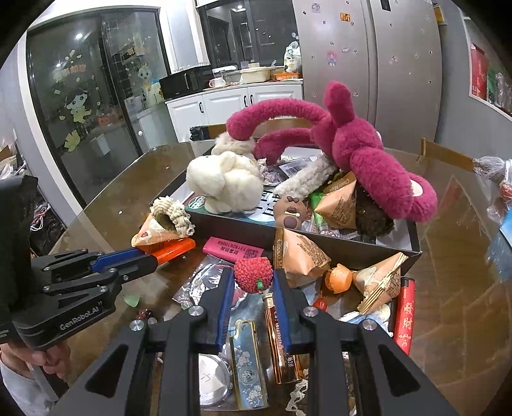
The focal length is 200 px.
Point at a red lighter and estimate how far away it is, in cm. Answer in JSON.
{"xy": [405, 317], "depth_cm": 11.7}
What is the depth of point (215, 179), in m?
0.201
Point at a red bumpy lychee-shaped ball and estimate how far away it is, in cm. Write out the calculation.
Location: (253, 275)
Edge pixels: (252, 257), (256, 293)
Size in the image = sqrt((256 - 252)**2 + (293 - 257)**2) = 36 px
Physical size ~ 2.2 cm
Depth = focal length * physical size / size in the image = 200 * 2.2 / 36 = 12.2 cm
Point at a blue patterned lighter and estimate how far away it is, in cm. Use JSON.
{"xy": [248, 362], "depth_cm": 12.1}
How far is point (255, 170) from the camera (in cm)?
22.0
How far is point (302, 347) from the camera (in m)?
0.065
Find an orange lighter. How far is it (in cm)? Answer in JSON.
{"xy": [174, 249], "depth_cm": 19.4}
